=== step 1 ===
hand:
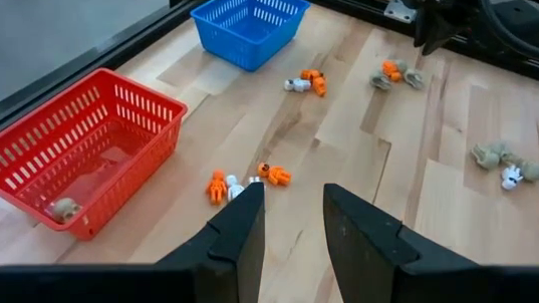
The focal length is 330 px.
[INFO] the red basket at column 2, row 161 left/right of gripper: Left
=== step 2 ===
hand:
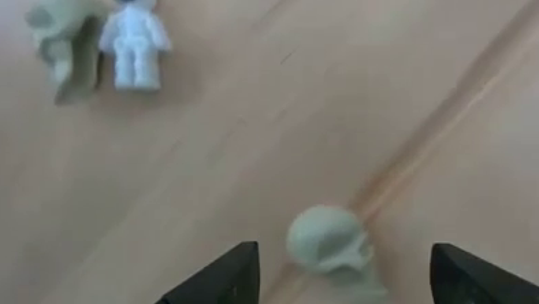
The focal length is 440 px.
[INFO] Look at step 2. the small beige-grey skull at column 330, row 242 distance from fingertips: 1.3 cm
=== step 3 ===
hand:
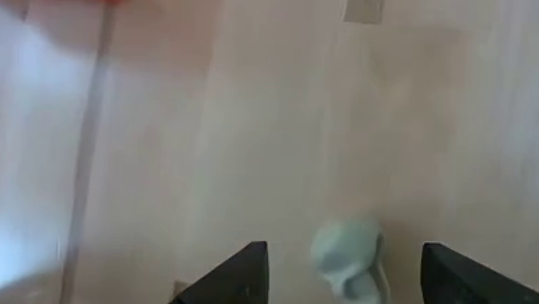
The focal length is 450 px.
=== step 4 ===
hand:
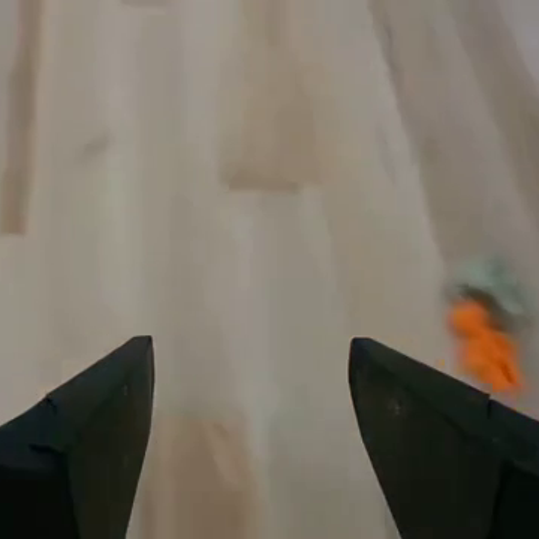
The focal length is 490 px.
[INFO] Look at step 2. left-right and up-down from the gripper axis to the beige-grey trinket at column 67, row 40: Left by 7.9 cm; up by 5.1 cm
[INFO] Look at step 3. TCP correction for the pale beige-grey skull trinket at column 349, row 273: Right by 0.3 cm; down by 1.5 cm
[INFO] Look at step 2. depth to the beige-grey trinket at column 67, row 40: 12.6 cm
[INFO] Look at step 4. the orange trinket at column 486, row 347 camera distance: 18.2 cm
